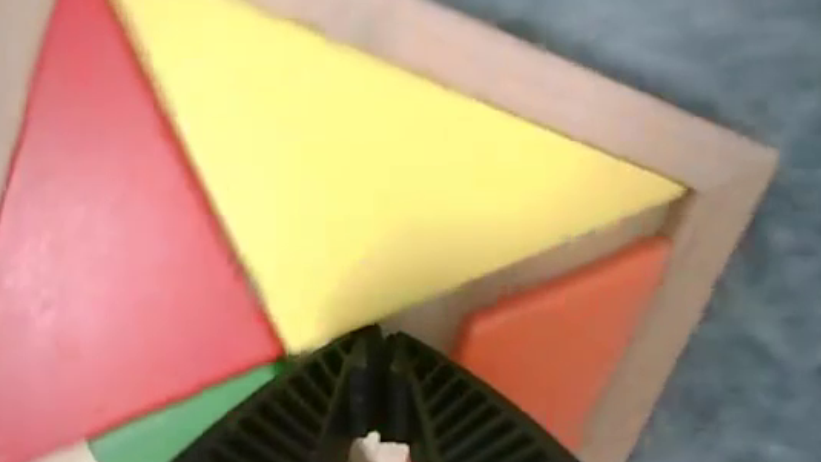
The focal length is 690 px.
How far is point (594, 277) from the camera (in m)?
0.121
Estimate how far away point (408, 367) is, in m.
0.115
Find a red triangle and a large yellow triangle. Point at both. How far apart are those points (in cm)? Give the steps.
Red triangle: at (118, 307), depth ~ 12.1 cm
Large yellow triangle: at (370, 189), depth ~ 11.8 cm
Difference across the image ~ 4.9 cm
Depth difference = 12.1 - 11.8 = 0.3 cm
Distance = sqrt(difference across the image**2 + depth difference**2) = sqrt(4.9**2 + 0.3**2) = 4.9 cm
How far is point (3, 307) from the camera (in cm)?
12.1
